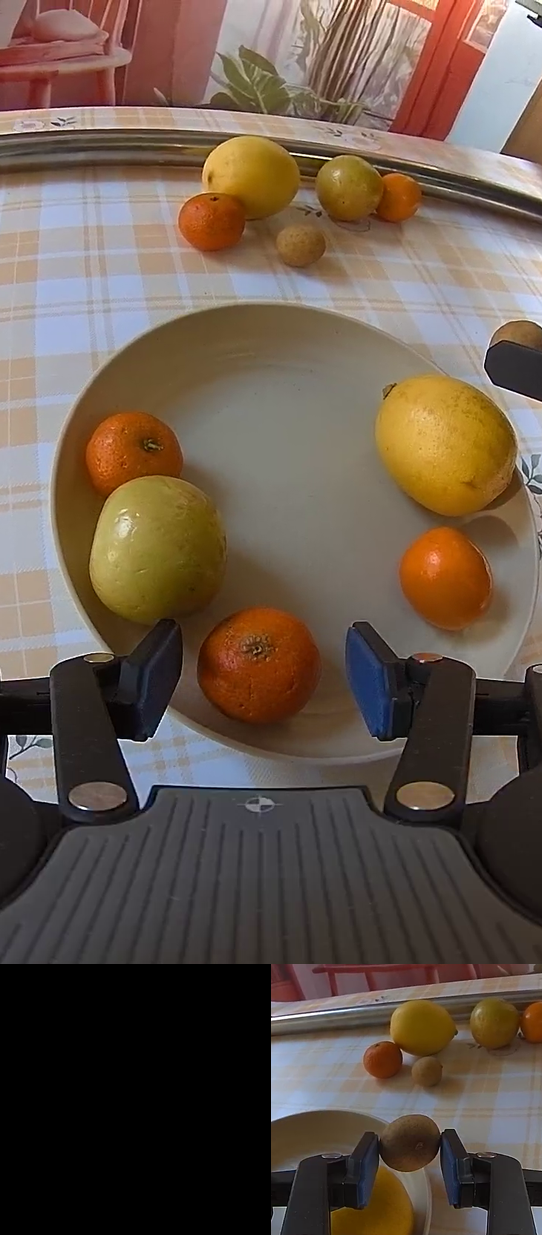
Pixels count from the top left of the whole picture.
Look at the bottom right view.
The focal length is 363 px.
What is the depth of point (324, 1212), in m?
0.070
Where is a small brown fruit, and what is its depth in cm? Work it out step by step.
Pixel: (409, 1141)
Opposite edges: (410, 1114), (410, 1172)
Span in pixels = 1172 - 1114 = 58 px
Real span ~ 2.4 cm
Depth = focal length * real span / span in pixels = 363 * 2.4 / 58 = 15.0 cm
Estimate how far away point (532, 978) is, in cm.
47.1
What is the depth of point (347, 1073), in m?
0.377
